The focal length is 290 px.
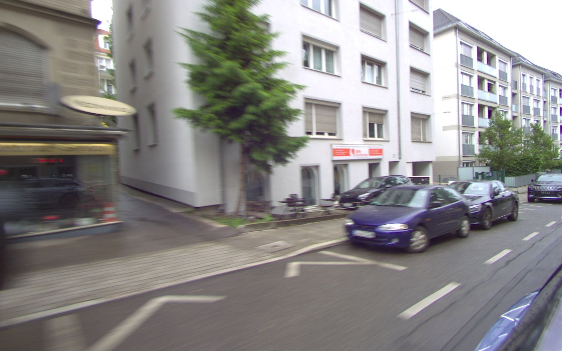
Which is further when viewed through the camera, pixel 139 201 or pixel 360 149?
pixel 360 149

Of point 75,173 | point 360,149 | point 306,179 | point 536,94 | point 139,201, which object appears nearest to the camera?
point 75,173

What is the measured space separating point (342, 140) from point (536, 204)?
1092 cm

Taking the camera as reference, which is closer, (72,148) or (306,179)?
(72,148)

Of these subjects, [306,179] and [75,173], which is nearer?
[75,173]

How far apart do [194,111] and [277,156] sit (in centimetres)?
310

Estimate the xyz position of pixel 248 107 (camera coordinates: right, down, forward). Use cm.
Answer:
(-82, -177, 832)

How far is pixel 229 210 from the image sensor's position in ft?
36.8

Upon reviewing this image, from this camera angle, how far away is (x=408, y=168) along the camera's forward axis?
18.8 m

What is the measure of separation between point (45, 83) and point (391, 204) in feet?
31.3

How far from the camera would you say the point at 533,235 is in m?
7.31

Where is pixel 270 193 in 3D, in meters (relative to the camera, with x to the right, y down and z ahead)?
(-0.28, 0.88, 12.42)

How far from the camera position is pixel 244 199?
11.6 meters

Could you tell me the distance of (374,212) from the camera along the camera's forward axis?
6424 millimetres

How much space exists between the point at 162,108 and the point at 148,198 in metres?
4.05

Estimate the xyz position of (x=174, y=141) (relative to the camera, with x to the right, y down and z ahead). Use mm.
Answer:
(-4176, -1197, 11765)

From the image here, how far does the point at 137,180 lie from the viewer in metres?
16.4

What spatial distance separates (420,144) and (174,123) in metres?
16.0

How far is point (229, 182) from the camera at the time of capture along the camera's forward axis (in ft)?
36.9

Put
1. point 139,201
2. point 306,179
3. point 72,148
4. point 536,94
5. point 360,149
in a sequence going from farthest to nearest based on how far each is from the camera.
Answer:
point 536,94 → point 360,149 → point 306,179 → point 139,201 → point 72,148

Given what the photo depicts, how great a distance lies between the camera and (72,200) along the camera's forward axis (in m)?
7.85

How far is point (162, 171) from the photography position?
42.7 feet

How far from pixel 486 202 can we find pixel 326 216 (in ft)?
15.2
